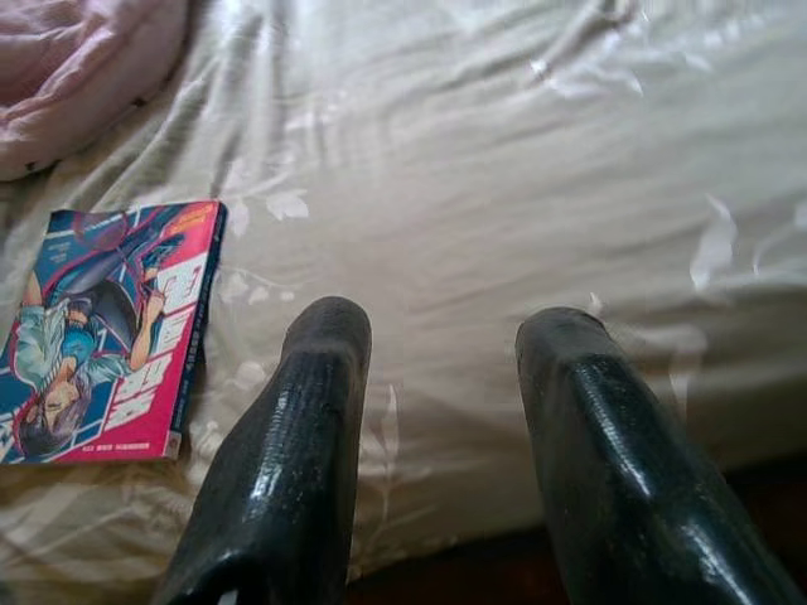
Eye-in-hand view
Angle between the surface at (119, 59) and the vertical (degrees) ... 19
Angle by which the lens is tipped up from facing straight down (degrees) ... 30
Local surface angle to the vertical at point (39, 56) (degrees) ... 46
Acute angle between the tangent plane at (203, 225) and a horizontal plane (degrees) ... 3
